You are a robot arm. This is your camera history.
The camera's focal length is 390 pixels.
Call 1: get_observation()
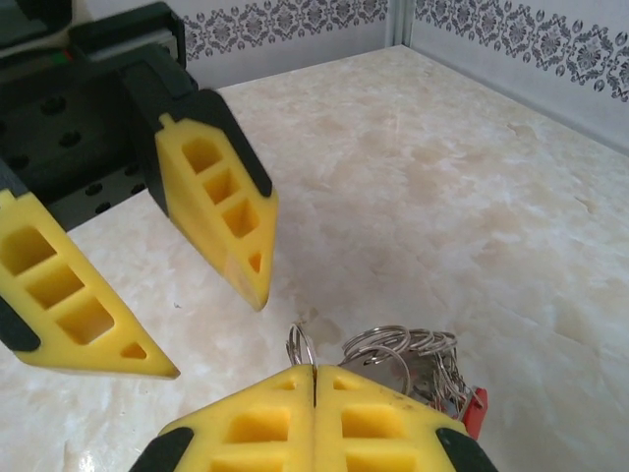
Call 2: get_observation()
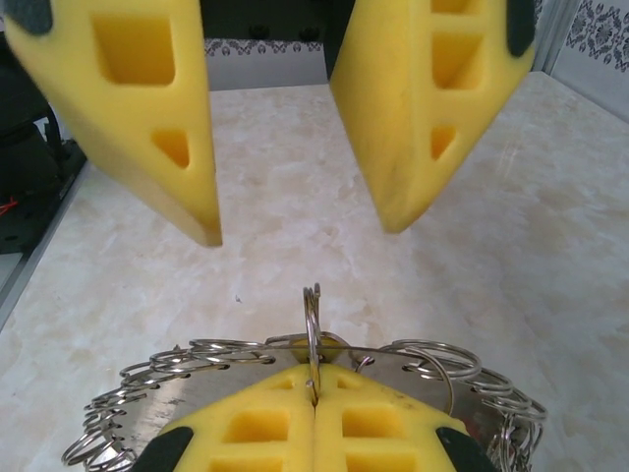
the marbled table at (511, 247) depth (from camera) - 34.7 centimeters
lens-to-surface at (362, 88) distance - 9.0 centimeters
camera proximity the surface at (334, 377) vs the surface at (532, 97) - the surface at (334, 377)
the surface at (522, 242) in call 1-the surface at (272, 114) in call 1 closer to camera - the surface at (522, 242) in call 1
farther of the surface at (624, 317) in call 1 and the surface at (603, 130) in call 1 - the surface at (603, 130) in call 1
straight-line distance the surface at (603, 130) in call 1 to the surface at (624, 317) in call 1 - 31.8 centimeters
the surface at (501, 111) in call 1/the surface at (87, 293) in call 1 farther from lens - the surface at (501, 111) in call 1
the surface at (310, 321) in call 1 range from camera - 31.8 centimeters
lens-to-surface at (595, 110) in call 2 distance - 55.7 centimeters
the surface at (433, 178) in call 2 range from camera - 6.8 centimeters
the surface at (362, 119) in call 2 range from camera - 9.1 centimeters
